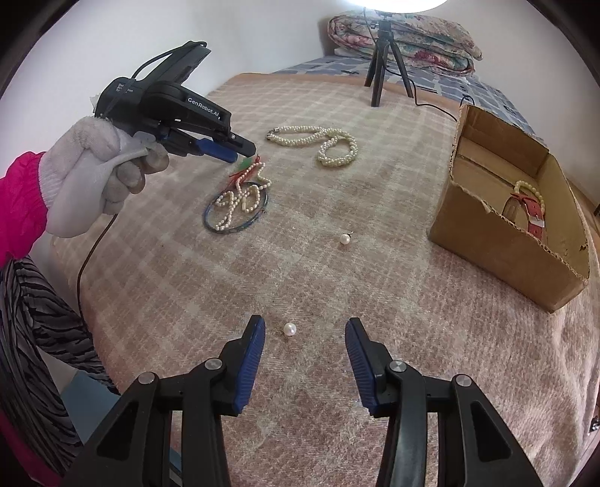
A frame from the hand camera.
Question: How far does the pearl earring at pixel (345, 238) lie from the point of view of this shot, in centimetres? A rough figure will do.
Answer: Maybe 18 centimetres.

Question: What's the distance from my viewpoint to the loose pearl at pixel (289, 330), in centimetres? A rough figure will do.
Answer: That's 15 centimetres.

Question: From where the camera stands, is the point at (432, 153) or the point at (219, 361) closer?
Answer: I'd say the point at (219, 361).

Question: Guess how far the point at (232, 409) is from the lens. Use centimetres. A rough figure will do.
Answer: Depth: 6 centimetres.

